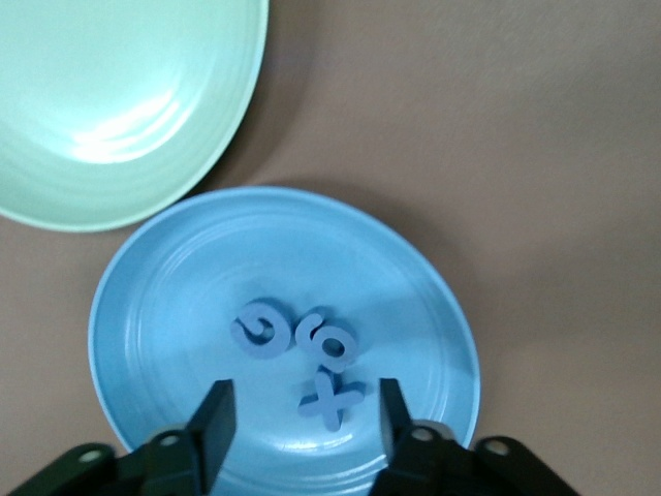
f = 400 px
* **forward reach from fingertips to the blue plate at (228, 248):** 4.5 cm
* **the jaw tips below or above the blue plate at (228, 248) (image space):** below
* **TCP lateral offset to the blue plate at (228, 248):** 4.1 cm left
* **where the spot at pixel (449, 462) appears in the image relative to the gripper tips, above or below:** below
